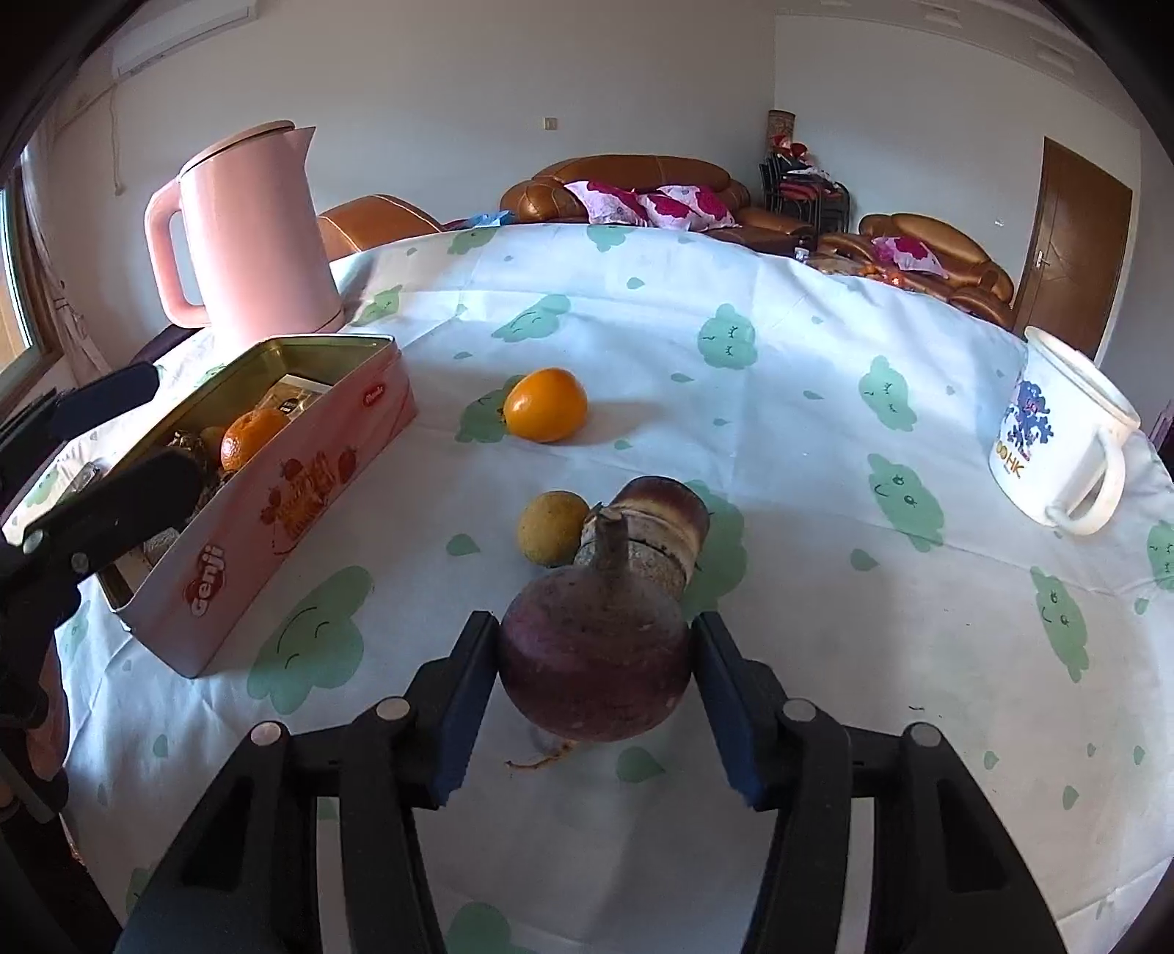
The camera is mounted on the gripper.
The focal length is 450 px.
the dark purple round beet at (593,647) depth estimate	9.7cm
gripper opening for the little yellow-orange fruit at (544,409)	4.0cm
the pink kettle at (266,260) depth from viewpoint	26.5cm
